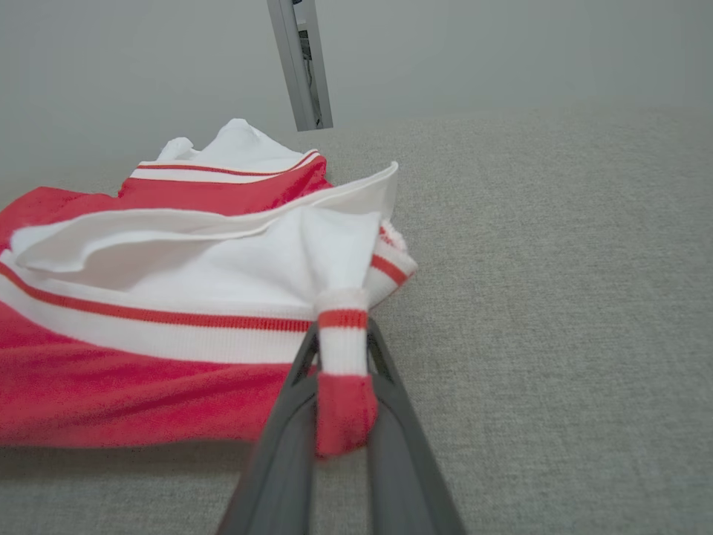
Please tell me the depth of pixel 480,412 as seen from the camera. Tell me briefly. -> I'd say 5.5 inches.
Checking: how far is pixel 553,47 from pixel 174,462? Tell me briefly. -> Roughly 28.3 inches.
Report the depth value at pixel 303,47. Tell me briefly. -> Around 23.8 inches.
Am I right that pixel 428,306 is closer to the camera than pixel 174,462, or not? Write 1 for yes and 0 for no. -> 0
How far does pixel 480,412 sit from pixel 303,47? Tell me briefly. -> Around 24.9 inches.
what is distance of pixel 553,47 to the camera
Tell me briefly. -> Looks like 23.2 inches.
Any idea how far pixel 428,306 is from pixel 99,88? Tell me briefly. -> Roughly 28.4 inches.
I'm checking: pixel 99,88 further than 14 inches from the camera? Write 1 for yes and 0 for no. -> 1
